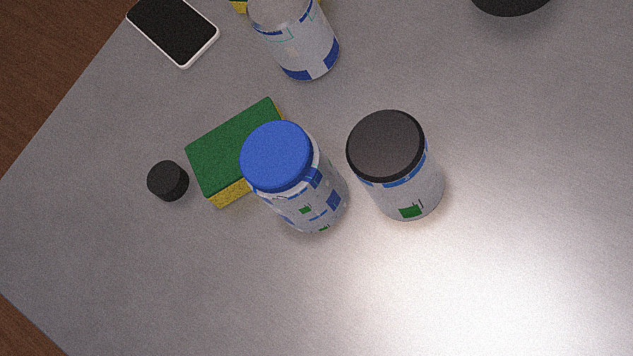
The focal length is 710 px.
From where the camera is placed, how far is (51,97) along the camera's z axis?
6.155 ft

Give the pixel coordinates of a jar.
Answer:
[293, 176]

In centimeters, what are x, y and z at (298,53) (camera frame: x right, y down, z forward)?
(-2.0, -13.7, 77.3)

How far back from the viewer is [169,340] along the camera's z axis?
75.4cm

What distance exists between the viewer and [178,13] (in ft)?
3.052

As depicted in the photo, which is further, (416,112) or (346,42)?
(346,42)

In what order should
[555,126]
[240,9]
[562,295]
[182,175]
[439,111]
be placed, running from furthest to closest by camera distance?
[240,9], [182,175], [439,111], [555,126], [562,295]

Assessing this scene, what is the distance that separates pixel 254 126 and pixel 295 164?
0.503 ft

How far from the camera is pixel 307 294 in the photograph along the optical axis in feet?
2.371

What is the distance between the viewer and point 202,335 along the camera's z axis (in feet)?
2.441

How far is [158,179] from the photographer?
81.5 cm

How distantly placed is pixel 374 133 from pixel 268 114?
0.176 metres

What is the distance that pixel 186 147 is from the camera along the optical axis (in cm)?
80.1

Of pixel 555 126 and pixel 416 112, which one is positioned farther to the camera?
pixel 416 112

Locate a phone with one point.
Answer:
[174,29]

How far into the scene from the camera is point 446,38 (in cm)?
78.9

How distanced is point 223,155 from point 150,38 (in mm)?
247

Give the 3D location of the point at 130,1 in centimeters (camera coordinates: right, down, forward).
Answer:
(-50.8, -48.3, 192.4)

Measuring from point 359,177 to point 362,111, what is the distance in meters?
0.165

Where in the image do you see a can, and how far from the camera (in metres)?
(395, 164), 0.625 metres
